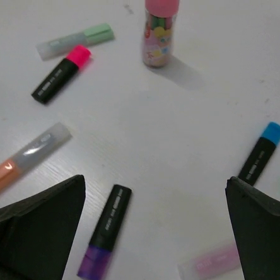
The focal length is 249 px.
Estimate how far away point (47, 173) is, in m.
0.302
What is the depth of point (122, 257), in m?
0.275
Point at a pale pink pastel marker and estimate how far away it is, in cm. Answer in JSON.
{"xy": [209, 265], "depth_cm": 28.1}
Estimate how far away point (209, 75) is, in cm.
39.1
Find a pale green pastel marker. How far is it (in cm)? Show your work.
Position in the image: (75, 41)
Opposite edges: (39, 53), (111, 30)
Span in the image = √((111 - 39)² + (53 - 30)²) = 76 px
Physical span ≈ 11.5 cm
Depth = focal length · physical span / span in the image = 249 · 11.5 / 76 = 37.7 cm
